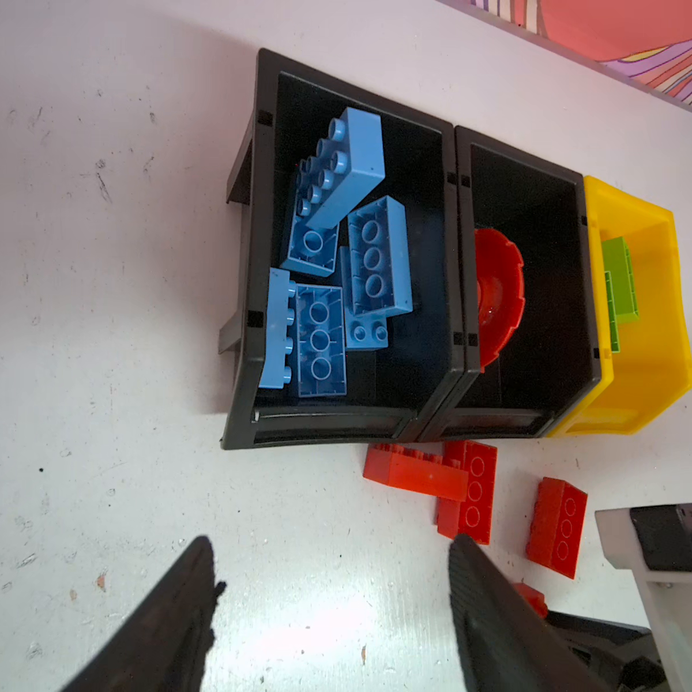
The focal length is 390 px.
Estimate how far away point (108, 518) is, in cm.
20.1
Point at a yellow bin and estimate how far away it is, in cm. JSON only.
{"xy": [646, 373], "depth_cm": 34.6}
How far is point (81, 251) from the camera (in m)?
0.212
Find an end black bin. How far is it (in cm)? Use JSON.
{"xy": [404, 378], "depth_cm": 24.7}
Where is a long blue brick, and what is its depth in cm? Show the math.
Pixel: (381, 294)
Opposite edges: (349, 259), (408, 255)
Span in the image = sqrt((408 - 349)^2 + (259 - 255)^2) = 59 px
Actual span: about 3.6 cm
Distance from the camera = focal length * actual span / span in the image = 390 * 3.6 / 59 = 23.8 cm
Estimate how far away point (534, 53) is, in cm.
41.4
